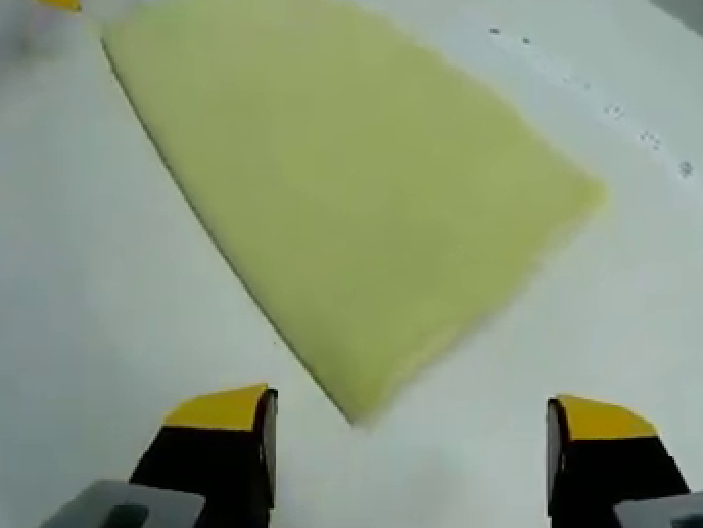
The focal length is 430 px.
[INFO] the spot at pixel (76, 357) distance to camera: 164 mm
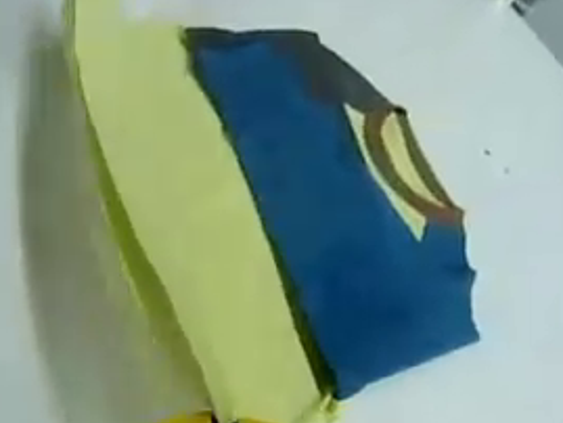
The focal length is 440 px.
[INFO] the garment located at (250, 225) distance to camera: 302 mm
